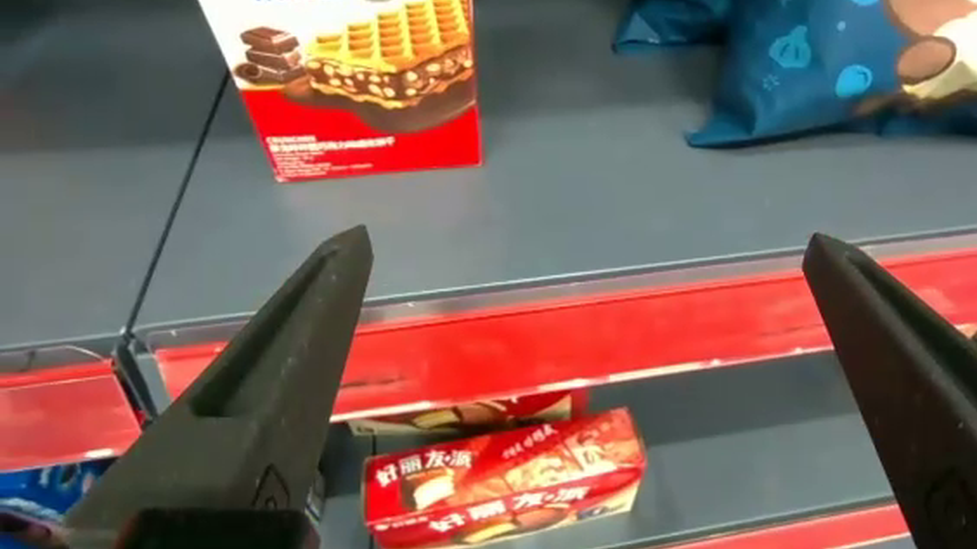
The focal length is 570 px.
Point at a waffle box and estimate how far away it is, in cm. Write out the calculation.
Pixel: (355, 58)
Endpoints: (228, 68), (474, 54)
Size in pixels = sqrt((474 - 228)**2 + (68 - 54)**2) = 246 px
Real size ~ 9.8 cm
Distance from the camera = focal length * real size / size in pixels = 570 * 9.8 / 246 = 22.7 cm
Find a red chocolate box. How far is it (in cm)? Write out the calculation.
Pixel: (501, 473)
Endpoints: (364, 514), (644, 456)
Size in pixels = sqrt((644 - 364)**2 + (514 - 456)**2) = 286 px
Real size ~ 23.7 cm
Distance from the camera = focal length * real size / size in pixels = 570 * 23.7 / 286 = 47.2 cm
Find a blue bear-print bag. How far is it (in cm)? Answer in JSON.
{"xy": [884, 40], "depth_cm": 24.6}
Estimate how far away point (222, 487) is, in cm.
6.5
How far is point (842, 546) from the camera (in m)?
0.616
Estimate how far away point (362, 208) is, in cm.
25.6
